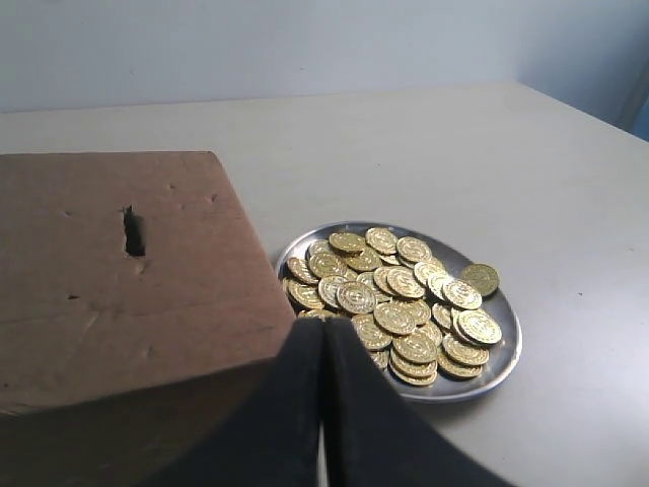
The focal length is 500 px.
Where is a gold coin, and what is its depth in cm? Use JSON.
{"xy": [481, 276], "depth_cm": 45.4}
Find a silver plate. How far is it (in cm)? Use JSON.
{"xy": [503, 355], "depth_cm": 38.3}
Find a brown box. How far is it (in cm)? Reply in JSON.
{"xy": [129, 354], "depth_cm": 20.2}
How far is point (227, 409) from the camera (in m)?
0.215
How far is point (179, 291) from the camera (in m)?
0.236
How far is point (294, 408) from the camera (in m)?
0.077
